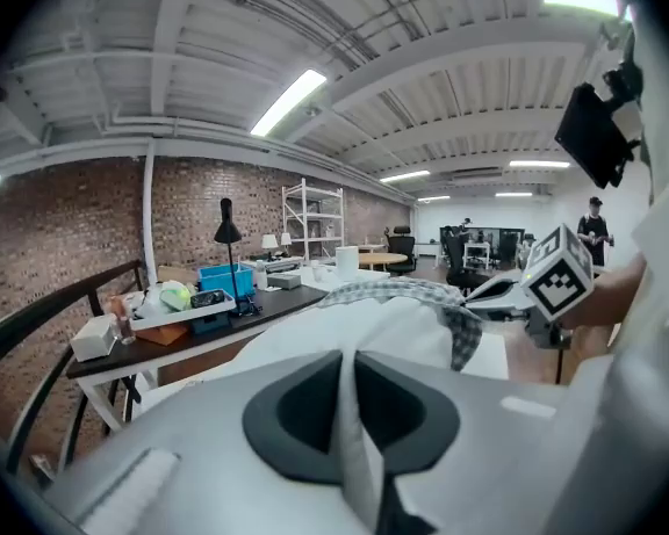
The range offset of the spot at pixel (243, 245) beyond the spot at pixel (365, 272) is 1.2 meters.
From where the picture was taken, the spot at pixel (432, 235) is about 5.1 meters away.
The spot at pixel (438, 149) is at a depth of 3.1 meters.
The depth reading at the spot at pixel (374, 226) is 5.3 meters.
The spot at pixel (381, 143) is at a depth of 2.9 meters.
